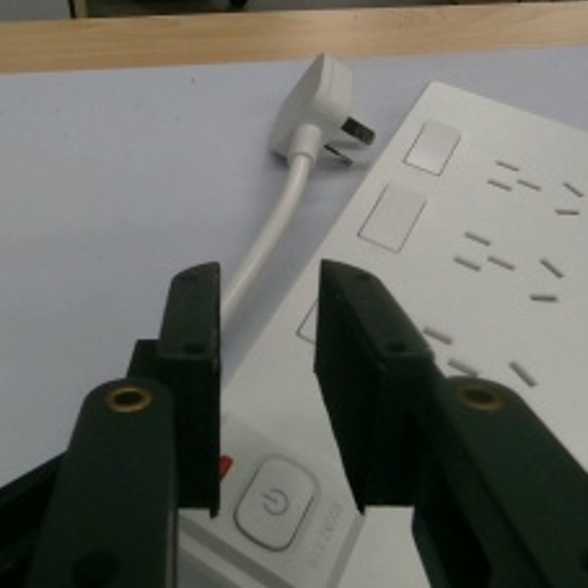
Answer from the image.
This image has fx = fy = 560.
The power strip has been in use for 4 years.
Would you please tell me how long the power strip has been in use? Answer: 4 years
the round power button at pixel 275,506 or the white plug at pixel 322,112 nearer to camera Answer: the round power button
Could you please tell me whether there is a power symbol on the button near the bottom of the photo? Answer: Yes, there is.
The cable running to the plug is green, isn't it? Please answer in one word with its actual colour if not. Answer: White
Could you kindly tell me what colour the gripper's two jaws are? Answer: They are black.
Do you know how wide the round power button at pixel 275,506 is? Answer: roughly 1.4 cm
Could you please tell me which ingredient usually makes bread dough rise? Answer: Usually yeast.
